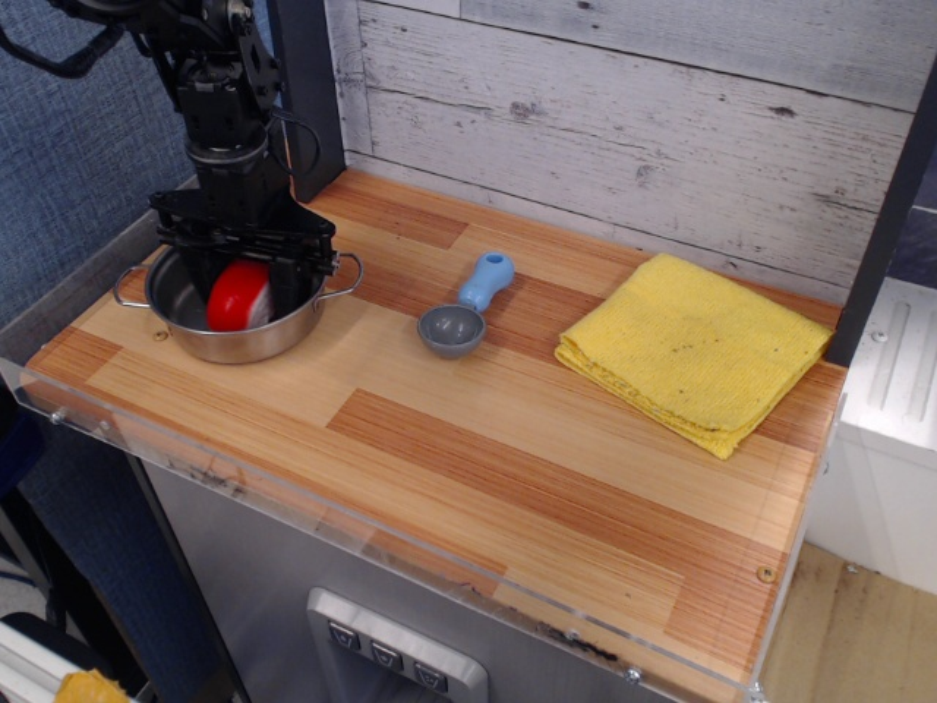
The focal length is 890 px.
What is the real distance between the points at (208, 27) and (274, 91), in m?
0.083
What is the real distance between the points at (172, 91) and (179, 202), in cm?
7.4
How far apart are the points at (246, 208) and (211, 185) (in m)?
0.020
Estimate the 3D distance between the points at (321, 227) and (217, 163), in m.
0.063
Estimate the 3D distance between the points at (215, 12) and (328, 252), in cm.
14.5
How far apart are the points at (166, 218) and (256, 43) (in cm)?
12.6
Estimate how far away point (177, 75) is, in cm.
41.8
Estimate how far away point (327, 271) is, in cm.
47.7
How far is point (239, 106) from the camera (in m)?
0.410
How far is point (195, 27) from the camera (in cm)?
34.7
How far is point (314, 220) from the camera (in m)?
0.465
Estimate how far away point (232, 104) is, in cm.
40.8
